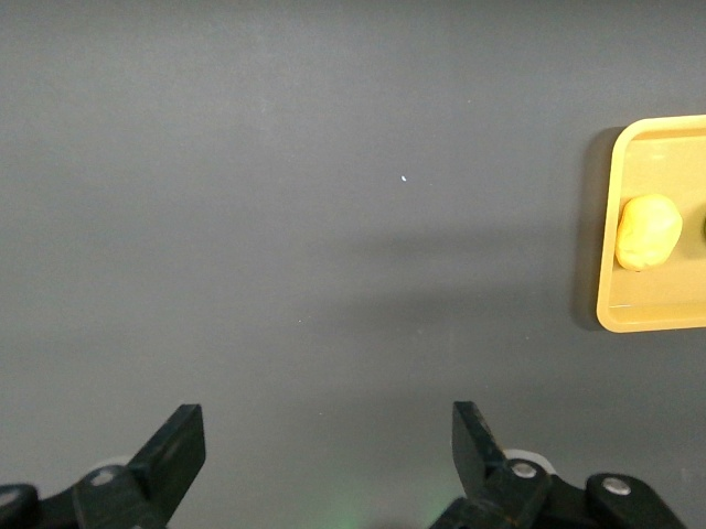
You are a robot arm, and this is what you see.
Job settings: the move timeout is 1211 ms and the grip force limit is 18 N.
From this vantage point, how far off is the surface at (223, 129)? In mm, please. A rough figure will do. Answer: 491 mm
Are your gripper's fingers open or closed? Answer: Open
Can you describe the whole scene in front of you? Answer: I see a plain grey surface with a yellow tray partly in view at the right edge. A rounded yellow object sits in the tray, and a bit of something dark green shows at the image's edge. The black fingers of my gripper are visible along the bottom.
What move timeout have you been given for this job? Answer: The move timeout is 1211 ms.
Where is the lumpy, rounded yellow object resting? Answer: In the yellow tray
